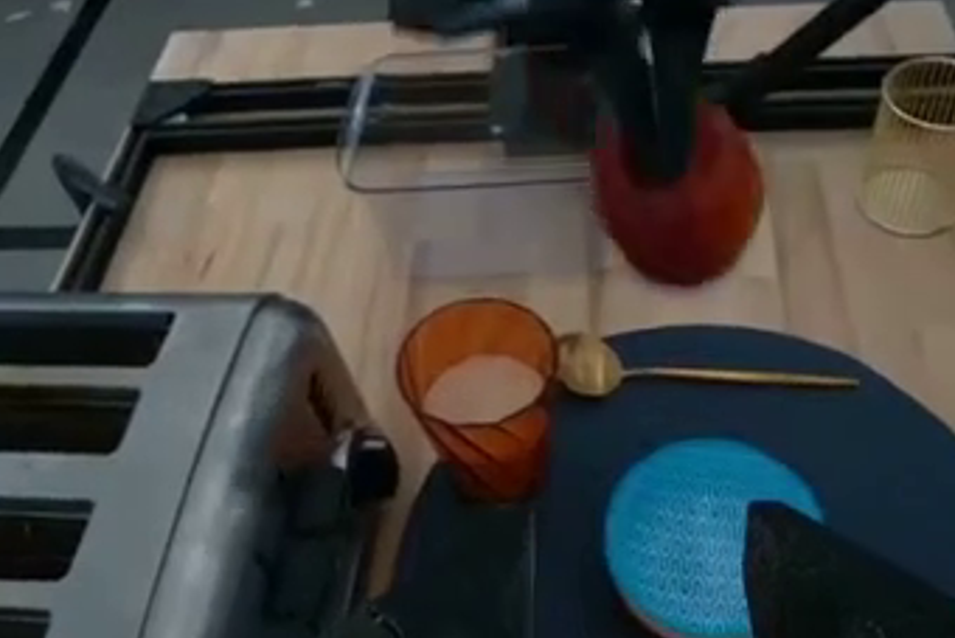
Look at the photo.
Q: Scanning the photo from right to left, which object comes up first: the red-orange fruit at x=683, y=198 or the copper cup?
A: The red-orange fruit.
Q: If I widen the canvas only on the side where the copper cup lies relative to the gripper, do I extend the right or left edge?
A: Left.
